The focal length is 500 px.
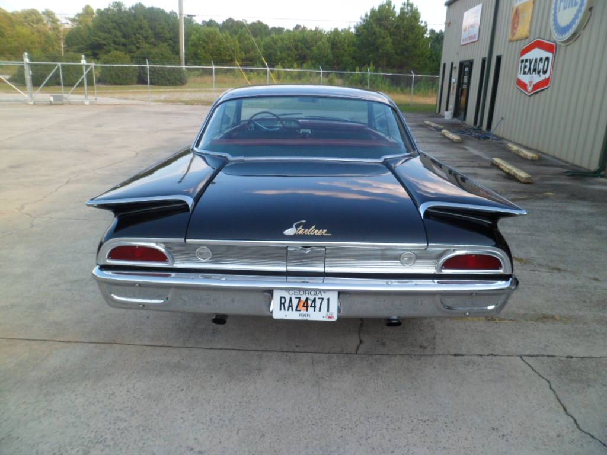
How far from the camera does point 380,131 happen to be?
4.00 metres

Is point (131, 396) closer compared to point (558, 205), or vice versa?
point (131, 396)

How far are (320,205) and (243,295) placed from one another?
614mm

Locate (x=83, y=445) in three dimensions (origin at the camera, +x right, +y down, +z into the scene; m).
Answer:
(-0.98, 0.97, 2.20)

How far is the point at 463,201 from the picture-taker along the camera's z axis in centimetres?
258

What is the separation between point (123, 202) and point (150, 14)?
64319mm

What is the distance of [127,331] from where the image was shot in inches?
127

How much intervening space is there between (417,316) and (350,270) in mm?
445

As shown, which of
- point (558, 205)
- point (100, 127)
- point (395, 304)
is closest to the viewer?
point (395, 304)

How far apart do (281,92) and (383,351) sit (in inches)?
89.3

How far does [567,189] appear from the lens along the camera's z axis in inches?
298

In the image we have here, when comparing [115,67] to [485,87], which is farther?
[115,67]

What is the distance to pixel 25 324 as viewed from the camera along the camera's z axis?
3.27 metres

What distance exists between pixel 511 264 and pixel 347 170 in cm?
119

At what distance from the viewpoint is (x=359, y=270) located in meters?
2.51

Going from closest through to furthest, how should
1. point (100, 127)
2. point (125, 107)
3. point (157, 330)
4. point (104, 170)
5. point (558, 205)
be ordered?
point (157, 330)
point (558, 205)
point (104, 170)
point (100, 127)
point (125, 107)

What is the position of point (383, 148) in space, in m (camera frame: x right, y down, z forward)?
(0.60, -0.59, 3.73)

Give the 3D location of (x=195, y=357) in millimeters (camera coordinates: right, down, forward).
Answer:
(-642, 772, 2943)

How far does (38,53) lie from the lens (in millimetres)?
42312

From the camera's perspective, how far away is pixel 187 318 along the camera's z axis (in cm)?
343

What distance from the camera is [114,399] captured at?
2.53 metres

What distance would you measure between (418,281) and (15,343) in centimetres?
246

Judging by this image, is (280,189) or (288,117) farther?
(288,117)
